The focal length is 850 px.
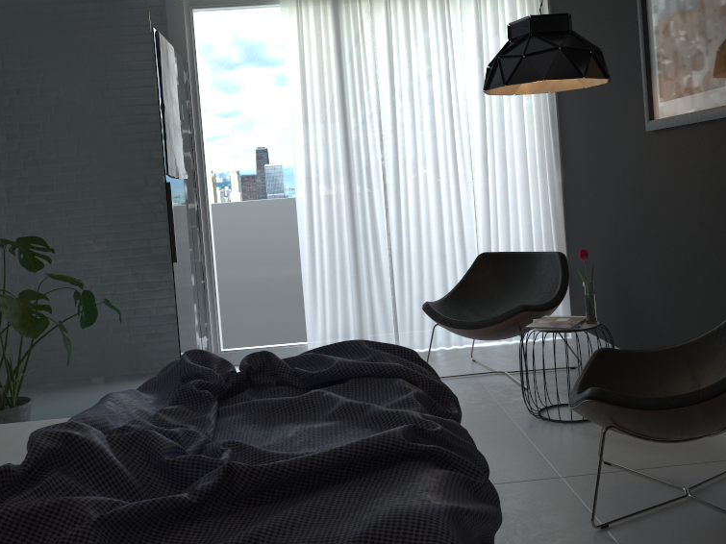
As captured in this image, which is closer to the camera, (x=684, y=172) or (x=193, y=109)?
(x=684, y=172)

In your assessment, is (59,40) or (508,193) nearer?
(59,40)

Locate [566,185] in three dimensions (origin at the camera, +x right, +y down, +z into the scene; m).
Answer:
(1.39, -0.59, 5.75)

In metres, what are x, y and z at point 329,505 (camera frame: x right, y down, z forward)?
(-0.07, 0.48, 1.79)

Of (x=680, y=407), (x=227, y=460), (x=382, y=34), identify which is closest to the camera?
(x=227, y=460)

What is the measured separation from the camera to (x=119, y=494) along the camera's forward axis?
1907mm

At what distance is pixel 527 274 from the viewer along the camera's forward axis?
524 centimetres

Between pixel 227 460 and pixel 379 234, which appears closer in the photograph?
pixel 227 460

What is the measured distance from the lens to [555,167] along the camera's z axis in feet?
19.2

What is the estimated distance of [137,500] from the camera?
1921mm

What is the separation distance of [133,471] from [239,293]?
393cm

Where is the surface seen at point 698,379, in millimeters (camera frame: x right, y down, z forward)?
(1245, 397, 3152)

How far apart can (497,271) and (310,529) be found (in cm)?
379

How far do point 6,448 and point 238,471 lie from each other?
1198 mm

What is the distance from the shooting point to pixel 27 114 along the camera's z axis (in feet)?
14.8

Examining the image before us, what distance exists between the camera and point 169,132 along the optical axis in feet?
15.6

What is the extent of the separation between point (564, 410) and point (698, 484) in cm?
113

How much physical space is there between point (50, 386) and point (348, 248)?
6.98ft

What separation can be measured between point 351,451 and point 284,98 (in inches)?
167

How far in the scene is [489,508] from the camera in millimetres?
1913

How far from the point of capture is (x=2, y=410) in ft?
12.8

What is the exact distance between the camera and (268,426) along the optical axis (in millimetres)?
2407

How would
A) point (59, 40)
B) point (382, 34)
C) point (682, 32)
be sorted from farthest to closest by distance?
point (382, 34) > point (59, 40) > point (682, 32)
